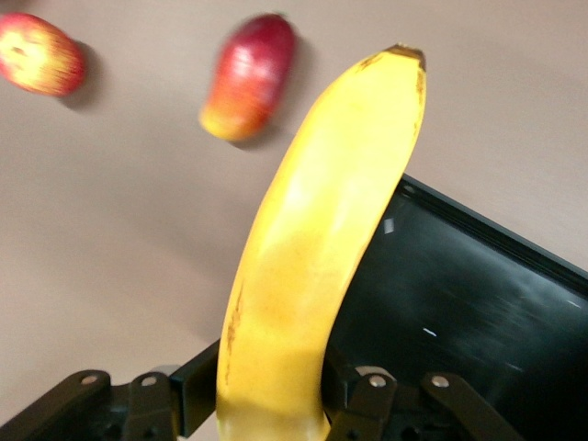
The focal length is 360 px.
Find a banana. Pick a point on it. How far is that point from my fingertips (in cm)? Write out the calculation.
Where the fingertips would meet: at (274, 359), depth ≈ 16.4 cm
Banana: at (342, 169), depth ≈ 10.1 cm
Ahead = object depth − fingertip depth = 10.1 − 16.4 = -6.3 cm
Right of the fingertips ≈ 2.3 cm
Down from the fingertips ≈ -7.8 cm
Total distance = √(ahead² + right² + down²) = √((-6.3)² + 2.3² + (-7.8)²) = 10.3 cm
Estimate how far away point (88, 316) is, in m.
0.44
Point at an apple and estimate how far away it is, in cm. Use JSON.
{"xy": [41, 60], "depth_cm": 34.4}
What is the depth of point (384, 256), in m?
0.35
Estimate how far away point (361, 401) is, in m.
0.10
